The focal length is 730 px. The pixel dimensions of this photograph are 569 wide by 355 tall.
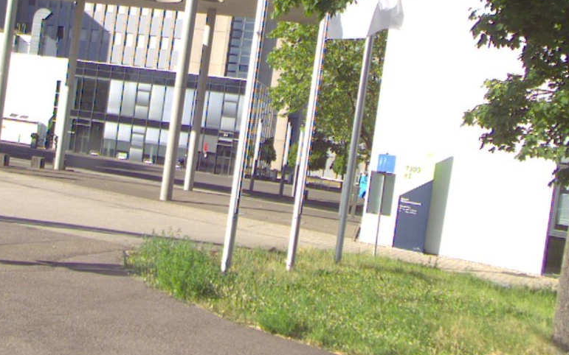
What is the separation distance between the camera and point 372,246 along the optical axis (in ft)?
68.4

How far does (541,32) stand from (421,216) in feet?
41.4

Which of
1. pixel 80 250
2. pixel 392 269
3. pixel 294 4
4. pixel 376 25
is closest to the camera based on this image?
pixel 294 4

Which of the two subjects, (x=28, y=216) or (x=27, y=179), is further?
(x=27, y=179)

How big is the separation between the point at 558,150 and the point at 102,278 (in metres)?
6.12

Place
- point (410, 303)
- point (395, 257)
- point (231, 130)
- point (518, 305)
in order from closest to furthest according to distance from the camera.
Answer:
point (410, 303), point (518, 305), point (395, 257), point (231, 130)

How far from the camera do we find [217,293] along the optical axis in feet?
25.4

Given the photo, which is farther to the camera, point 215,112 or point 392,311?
point 215,112

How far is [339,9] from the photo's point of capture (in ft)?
25.0

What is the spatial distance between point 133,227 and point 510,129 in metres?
7.63

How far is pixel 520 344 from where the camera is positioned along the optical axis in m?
8.95

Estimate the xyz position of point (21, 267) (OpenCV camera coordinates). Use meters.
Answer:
(-2.98, 1.00, 7.94)

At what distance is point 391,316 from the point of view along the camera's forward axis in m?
9.60

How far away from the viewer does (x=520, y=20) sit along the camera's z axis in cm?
822

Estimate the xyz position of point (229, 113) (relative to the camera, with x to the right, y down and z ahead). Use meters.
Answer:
(-4.74, -5.15, 61.21)

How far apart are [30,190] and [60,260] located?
14.1 metres

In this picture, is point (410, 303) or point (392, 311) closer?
point (392, 311)

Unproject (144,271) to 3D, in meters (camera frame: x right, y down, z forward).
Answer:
(-1.68, 1.08, 8.55)

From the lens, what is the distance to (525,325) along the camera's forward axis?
11.3 meters

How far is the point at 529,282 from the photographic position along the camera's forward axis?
18376 mm

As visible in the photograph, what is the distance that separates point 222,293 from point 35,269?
2.14 meters

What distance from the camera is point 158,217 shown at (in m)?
19.9

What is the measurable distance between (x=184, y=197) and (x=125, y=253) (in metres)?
17.3
